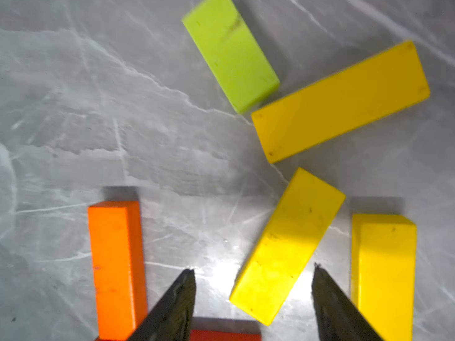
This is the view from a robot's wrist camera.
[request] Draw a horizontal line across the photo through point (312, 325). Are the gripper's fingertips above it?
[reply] Yes.
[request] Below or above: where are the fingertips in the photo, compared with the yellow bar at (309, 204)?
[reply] Below.
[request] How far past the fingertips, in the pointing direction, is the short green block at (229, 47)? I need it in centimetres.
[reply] Around 7.2 centimetres.
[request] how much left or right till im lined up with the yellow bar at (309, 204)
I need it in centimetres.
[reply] 3.6 centimetres to the right.
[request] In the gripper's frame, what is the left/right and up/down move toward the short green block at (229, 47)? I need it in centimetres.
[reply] 1.1 centimetres to the left, 8.9 centimetres up.
